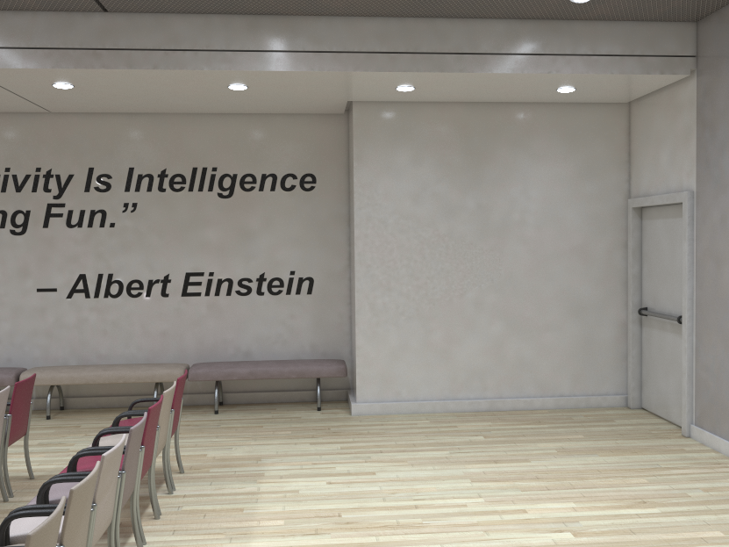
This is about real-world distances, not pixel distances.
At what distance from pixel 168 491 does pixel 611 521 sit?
10.9 feet

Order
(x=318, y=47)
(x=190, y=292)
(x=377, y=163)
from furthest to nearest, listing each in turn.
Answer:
(x=190, y=292) → (x=377, y=163) → (x=318, y=47)

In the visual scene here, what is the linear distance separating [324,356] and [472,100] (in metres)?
3.53

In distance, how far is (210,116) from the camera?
30.8 feet

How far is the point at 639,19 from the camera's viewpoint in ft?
23.8

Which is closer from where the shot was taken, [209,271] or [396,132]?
[396,132]

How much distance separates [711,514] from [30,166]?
8.01 m

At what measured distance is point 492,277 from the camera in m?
8.85

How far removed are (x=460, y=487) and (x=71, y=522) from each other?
3411 millimetres

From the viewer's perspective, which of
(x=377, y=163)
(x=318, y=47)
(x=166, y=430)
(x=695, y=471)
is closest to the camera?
(x=166, y=430)

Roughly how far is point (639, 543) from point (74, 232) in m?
7.15

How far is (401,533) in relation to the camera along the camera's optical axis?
17.0ft

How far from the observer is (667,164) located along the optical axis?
26.2 ft

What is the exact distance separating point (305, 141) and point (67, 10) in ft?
10.7

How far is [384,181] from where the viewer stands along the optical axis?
28.6 ft

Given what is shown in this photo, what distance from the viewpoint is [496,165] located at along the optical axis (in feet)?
28.9

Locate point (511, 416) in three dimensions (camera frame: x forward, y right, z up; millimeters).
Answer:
(8565, 1620, -1580)

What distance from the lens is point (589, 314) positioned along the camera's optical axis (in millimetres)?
8954

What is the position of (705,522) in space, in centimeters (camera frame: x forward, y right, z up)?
(528, 234, -171)

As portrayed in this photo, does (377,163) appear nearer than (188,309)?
Yes

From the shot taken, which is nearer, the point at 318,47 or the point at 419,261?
the point at 318,47

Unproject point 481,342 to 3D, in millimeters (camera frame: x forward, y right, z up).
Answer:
(8873, 1336, -793)

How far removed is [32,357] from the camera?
9341mm
